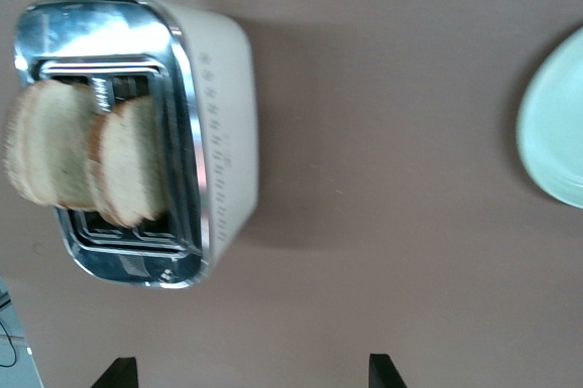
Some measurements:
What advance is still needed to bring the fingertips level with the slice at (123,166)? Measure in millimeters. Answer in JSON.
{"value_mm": 145}
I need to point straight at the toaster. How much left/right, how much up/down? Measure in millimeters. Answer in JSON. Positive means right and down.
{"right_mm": -100, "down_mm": -177}
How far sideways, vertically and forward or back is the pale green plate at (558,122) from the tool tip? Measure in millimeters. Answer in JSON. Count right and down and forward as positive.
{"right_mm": 300, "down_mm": -139, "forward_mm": 254}
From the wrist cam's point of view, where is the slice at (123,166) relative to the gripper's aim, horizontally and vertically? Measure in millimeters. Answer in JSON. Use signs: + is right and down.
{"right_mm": -111, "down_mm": -89}
